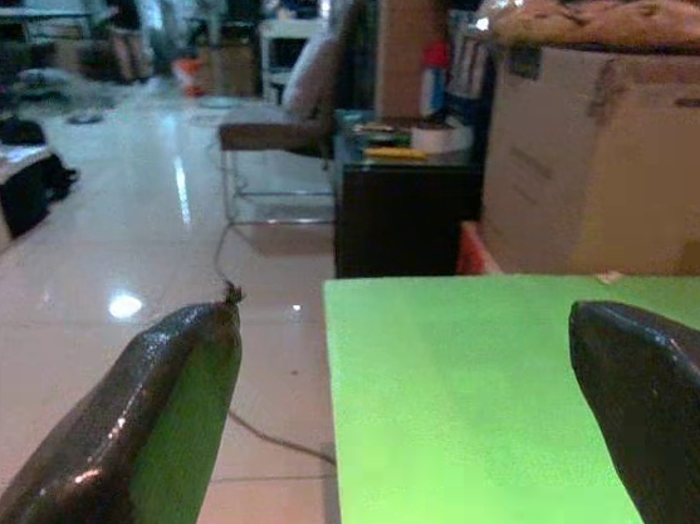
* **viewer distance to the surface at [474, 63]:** 43.3 inches.
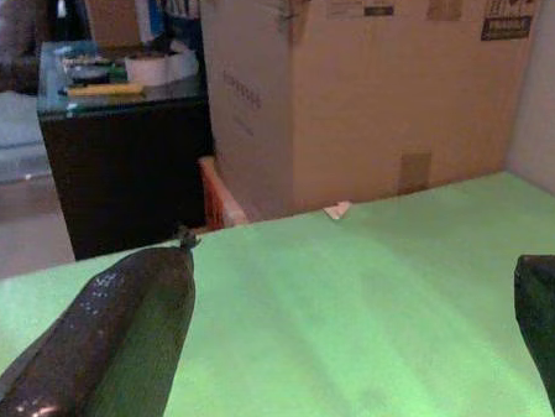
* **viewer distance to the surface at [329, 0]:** 18.5 inches.
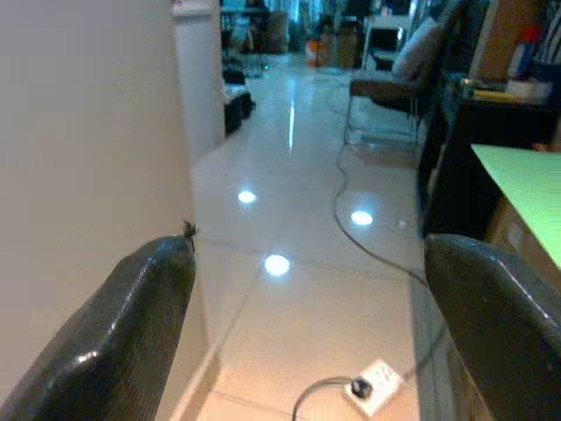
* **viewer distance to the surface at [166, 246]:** 3.3 inches.
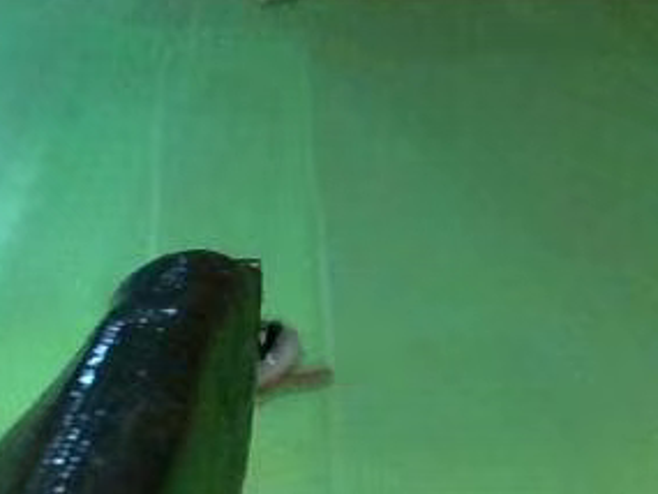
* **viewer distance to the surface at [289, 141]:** 17.2 inches.
